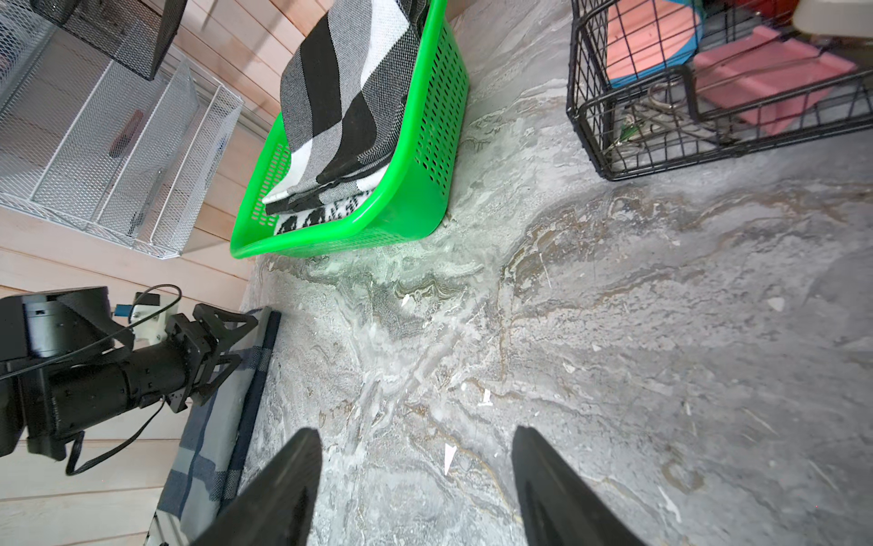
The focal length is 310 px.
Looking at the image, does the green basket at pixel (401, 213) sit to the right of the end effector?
Nope.
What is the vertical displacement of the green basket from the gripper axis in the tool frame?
About 1.1 cm up.
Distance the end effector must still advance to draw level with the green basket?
About 19.3 cm, forward only.
